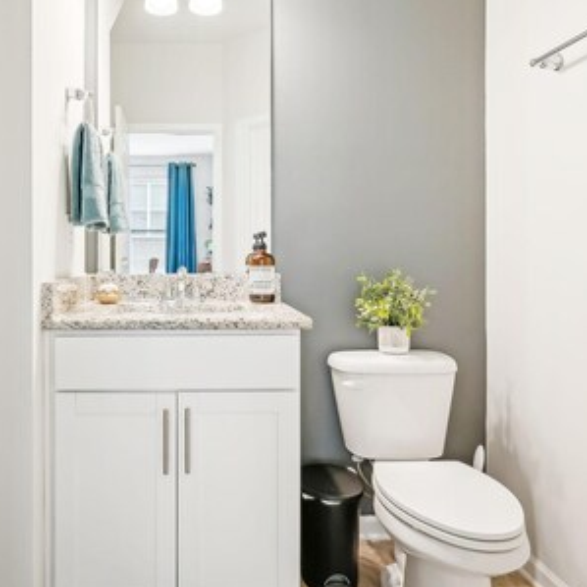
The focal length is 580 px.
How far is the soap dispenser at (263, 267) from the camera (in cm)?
208.1
